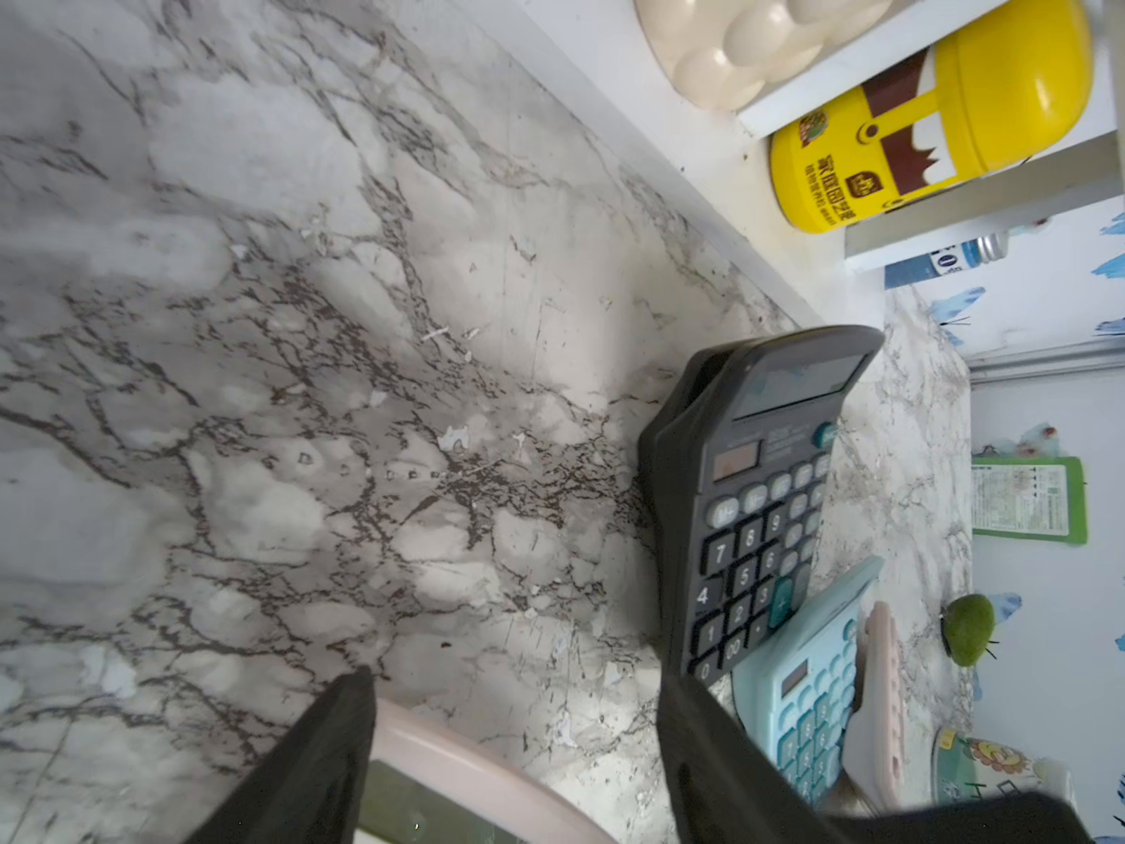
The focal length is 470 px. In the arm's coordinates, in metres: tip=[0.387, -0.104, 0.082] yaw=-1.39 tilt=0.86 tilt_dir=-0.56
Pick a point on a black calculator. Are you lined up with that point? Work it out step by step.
Black calculator: pixel (761, 496)
Spot straight below the gripper: (381, 626)
Error right in the image ~ 0.138 m
Error up in the image ~ 0.038 m
Image right, in the arm's axes = (cos(yaw), sin(yaw)) = (cos(-1.39), sin(-1.39)) = (0.180, -0.984)
Image up, in the arm's axes = (-sin(yaw), cos(yaw)) = (0.984, 0.180)
Move = error right * image right + error up * image up = 0.138 * (0.180, -0.984) + 0.038 * (0.984, 0.180) = (0.062, -0.129) m
Target = tip + move = (0.387, -0.104) + (0.062, -0.129) = (0.449, -0.233) m
Distance to move = sqrt(0.062**2 + (-0.129)**2) = 0.143 m
Lined up (within 0.02 m)? 0.143 >= 0.02, so no
